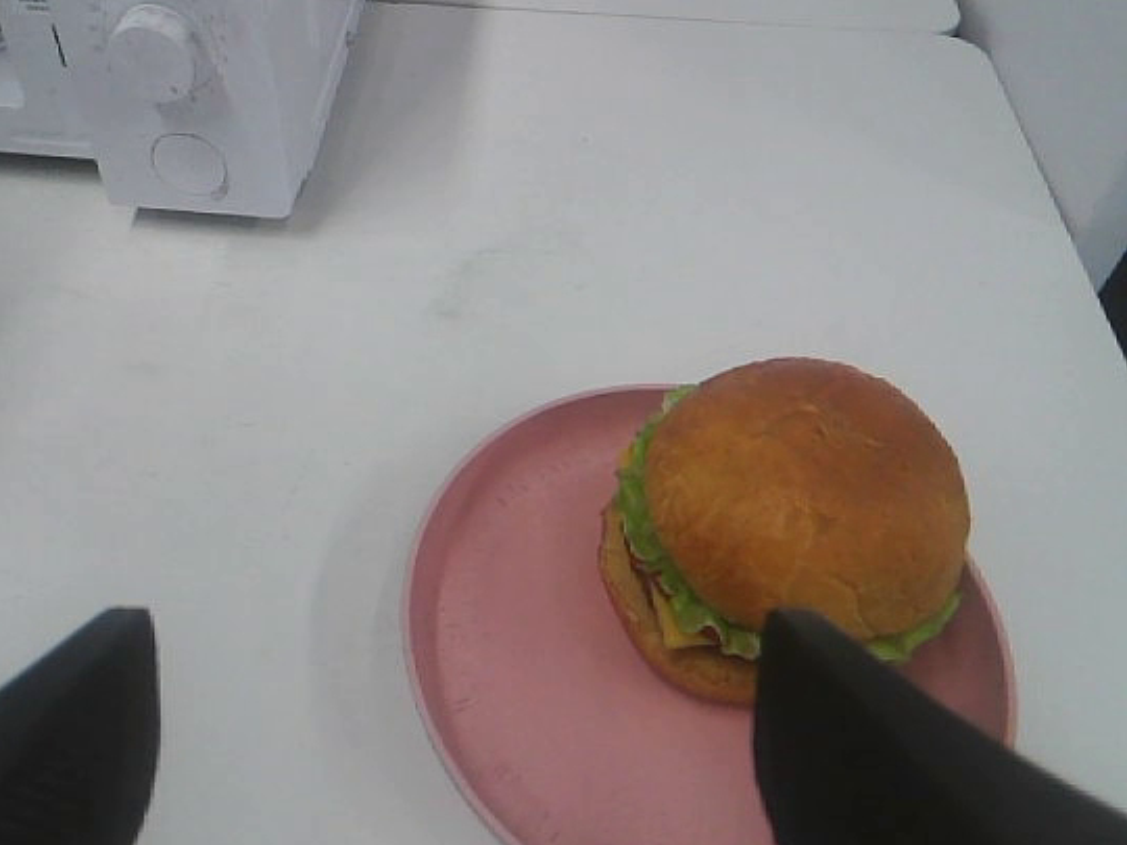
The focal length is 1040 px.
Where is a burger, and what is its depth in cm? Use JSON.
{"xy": [787, 480], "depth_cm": 31.6}
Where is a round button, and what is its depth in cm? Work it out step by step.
Location: (190, 165)
Opposite edges: (153, 164), (224, 164)
Size in pixels = 224 − 153 = 71 px
True size ≈ 3.5 cm
Depth = focal length × true size ÷ size in pixels = 1040 × 3.5 ÷ 71 = 51.3 cm
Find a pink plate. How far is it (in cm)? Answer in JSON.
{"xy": [612, 777], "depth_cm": 35.3}
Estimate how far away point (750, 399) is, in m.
0.336
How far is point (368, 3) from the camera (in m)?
0.697
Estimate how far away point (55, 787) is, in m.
0.090
